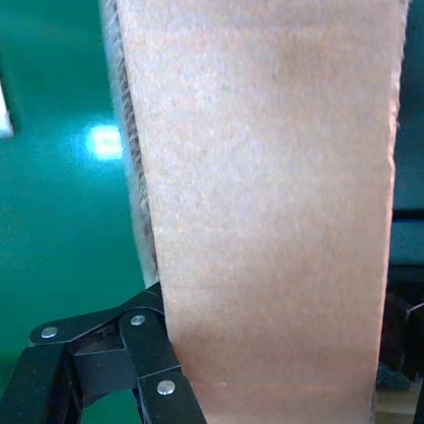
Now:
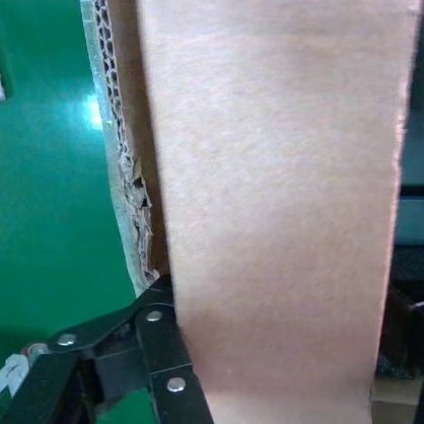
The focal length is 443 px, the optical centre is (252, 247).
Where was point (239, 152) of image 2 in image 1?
moved
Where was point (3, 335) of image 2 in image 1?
[9, 364]
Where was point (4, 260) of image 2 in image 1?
[11, 289]
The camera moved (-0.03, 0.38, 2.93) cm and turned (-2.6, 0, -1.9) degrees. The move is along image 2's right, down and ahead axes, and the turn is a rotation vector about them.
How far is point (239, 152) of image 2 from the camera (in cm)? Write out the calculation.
Match in image 1: it moved, so can't triangulate
Estimated depth ≈ 10.2 cm
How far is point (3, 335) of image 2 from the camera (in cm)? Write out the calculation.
Match in image 1: (9, 364)
Lens distortion: small
With the camera's turn undone = (9, 364) rotated by (2.6, 0, 1.9) degrees = (8, 335)
Disparity in x = 8 - 3 = 5 px, too small to triangulate
Estimated depth ≈ 116.3 cm
